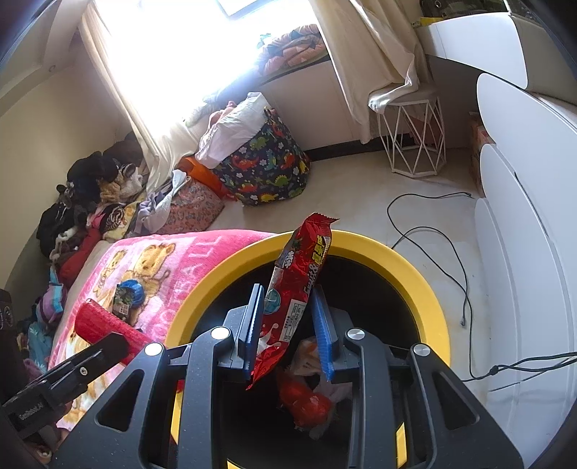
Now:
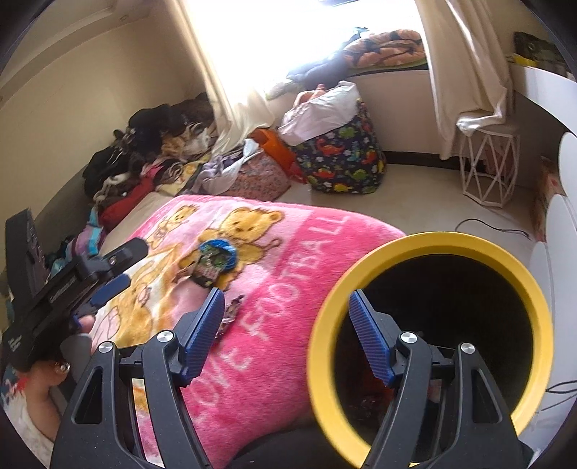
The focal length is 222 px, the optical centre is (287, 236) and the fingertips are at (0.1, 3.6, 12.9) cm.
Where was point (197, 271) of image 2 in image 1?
[114, 310]
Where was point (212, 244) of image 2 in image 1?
[122, 286]
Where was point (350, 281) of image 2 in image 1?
[192, 304]
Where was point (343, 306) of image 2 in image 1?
[186, 327]
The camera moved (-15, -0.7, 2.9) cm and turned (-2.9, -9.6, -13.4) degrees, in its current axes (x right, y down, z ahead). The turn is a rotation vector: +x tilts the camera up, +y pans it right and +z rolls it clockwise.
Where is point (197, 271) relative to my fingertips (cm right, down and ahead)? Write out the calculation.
Same point in image 1: (114, 310)
Lens distortion: too large to triangulate
Estimated depth ≈ 34.7 cm
Right of the camera ≈ -15.1 cm
Down from the camera ≈ 5.8 cm
Offset = (right, down, depth) - fingertips = (-15.1, 5.8, 34.7) - (0.1, 3.6, 12.9) = (-15.2, 2.2, 21.8) cm
Is that point where the fingertips would close? no
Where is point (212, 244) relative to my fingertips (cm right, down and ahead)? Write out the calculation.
Same point in image 1: (122, 286)
Lens distortion: too large to triangulate
Estimated depth ≈ 36.0 cm
Right of the camera ≈ -12.6 cm
Down from the camera ≈ 1.3 cm
Offset = (right, down, depth) - fingertips = (-12.6, 1.3, 36.0) - (0.1, 3.6, 12.9) = (-12.7, -2.3, 23.1) cm
Is that point where the fingertips would close? no
